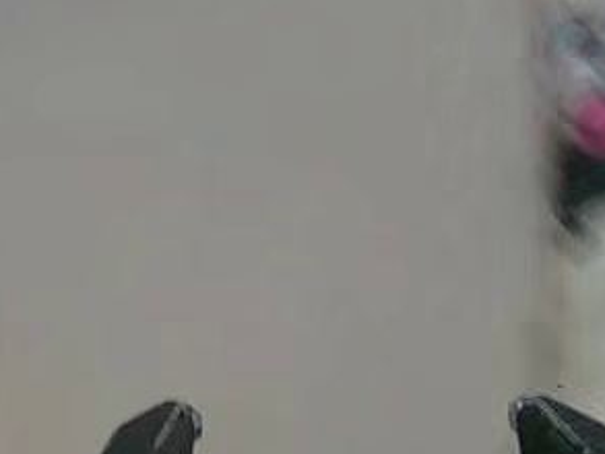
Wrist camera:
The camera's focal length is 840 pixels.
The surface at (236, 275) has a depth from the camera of four hundred forty-seven millimetres.
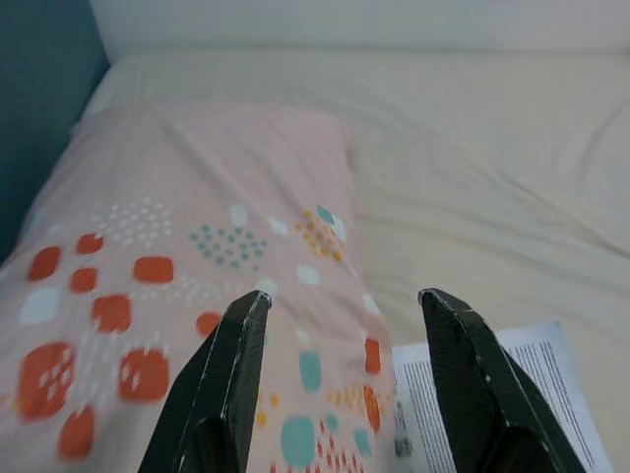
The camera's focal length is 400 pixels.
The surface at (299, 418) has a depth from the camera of two hundred sixty-three millimetres.
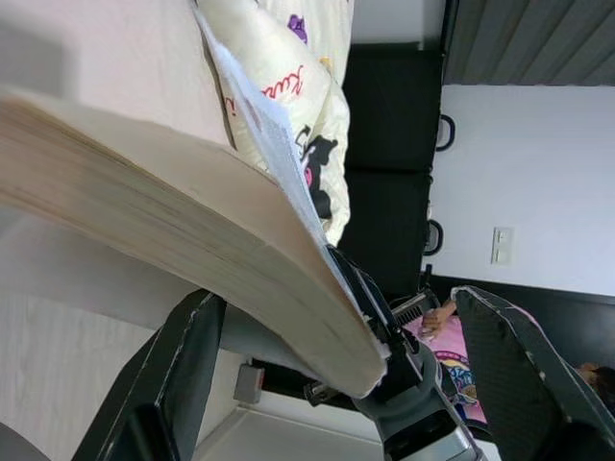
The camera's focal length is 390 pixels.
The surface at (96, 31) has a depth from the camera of three hundred sixty-two millimetres.
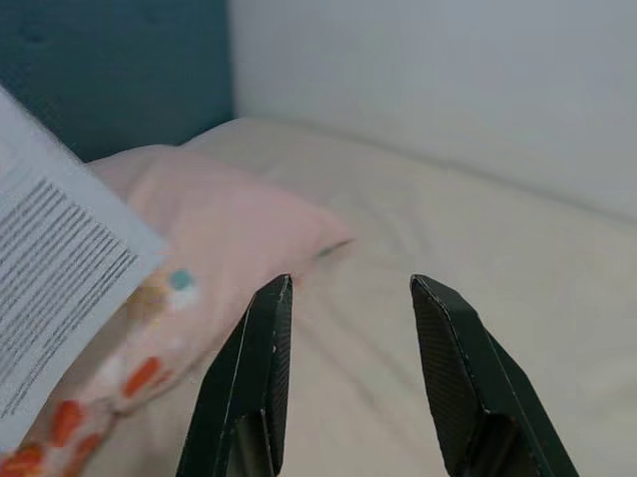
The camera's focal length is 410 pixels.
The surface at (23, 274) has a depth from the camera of two hundred twenty-three millimetres.
